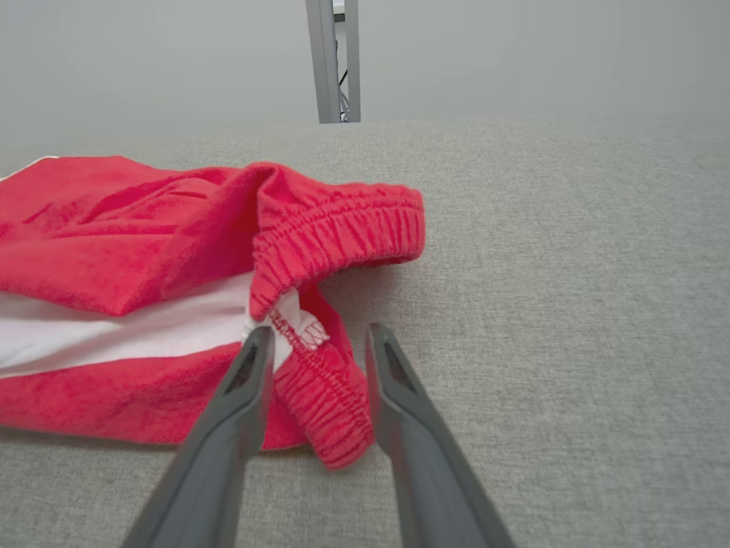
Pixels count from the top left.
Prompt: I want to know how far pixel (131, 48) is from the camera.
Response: 56.7 cm, roughly.

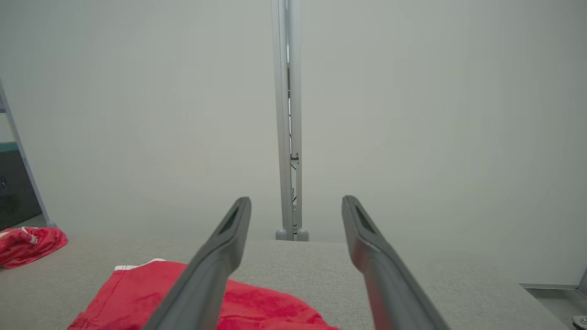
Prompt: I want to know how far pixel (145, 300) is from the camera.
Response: 29.2 cm, roughly.

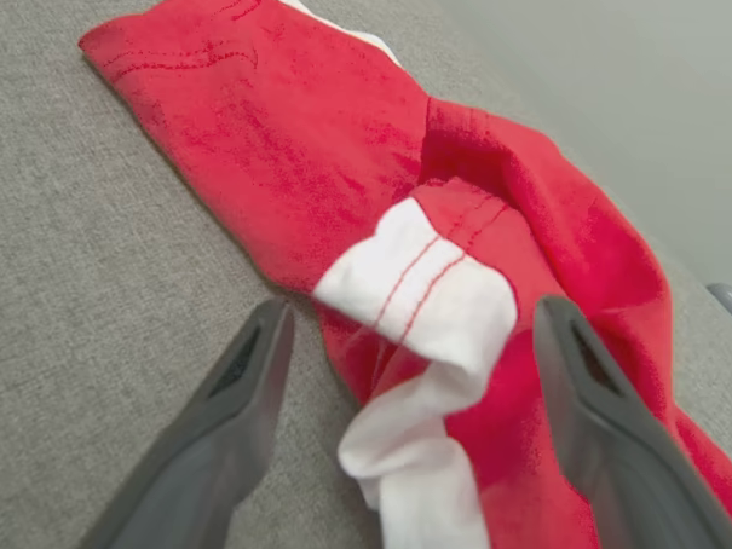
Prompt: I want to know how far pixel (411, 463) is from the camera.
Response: 12.2 cm, roughly.

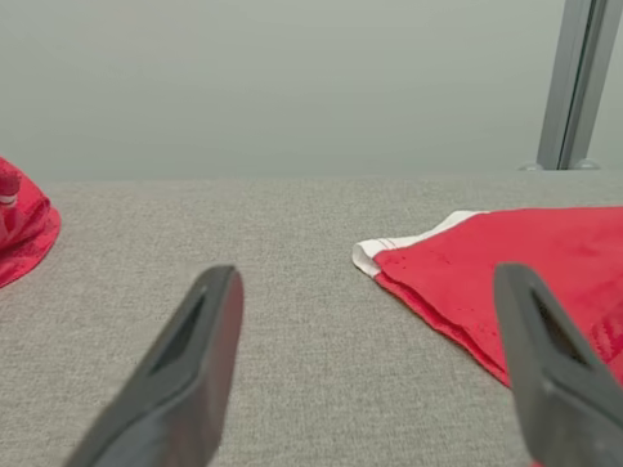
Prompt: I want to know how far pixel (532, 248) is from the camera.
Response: 30.8 cm, roughly.

